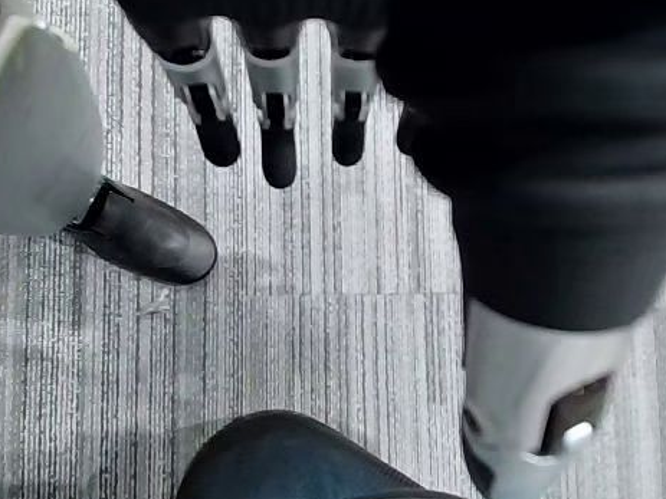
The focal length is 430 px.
**the depth at the spot at pixel [350, 279]? [cm] Digits only.**
45.1

**which one closer to camera, the spot at pixel [488, 311] or the spot at pixel [420, 383]?**
spot at pixel [488, 311]

**How far is the spot at pixel [169, 488] from where the picture was taken? [cm] Digits only.**
37.8

